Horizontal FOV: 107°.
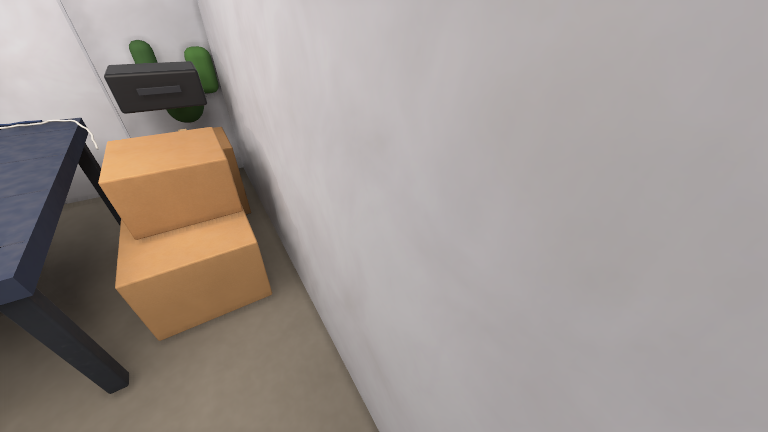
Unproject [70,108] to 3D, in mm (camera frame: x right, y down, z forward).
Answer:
(-2098, -719, 1926)

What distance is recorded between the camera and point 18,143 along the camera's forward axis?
1374 mm

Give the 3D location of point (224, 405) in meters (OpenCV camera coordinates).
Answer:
(-0.672, 0.799, 1.213)

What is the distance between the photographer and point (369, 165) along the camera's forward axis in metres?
0.550

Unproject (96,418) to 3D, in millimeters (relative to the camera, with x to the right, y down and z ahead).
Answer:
(-1152, 811, 1153)

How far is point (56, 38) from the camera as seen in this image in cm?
173.4

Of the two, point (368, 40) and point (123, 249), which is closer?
point (368, 40)

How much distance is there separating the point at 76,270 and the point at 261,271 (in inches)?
47.39

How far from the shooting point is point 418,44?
34.8 centimetres

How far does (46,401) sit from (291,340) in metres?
0.974

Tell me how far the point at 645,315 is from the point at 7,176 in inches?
77.48

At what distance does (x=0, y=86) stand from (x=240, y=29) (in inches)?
72.01

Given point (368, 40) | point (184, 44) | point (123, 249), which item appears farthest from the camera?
point (184, 44)

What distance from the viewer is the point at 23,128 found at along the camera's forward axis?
1.502 m

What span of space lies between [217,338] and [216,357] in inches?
3.96

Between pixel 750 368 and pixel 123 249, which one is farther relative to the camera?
pixel 123 249

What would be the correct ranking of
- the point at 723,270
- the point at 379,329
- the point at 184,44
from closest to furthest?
the point at 723,270
the point at 379,329
the point at 184,44

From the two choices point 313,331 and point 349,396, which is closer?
point 349,396

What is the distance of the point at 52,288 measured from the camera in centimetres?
160.8

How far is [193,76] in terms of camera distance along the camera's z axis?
1797mm

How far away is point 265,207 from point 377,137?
6.318 feet

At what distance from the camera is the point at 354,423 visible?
1.188 m

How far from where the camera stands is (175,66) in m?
1.815
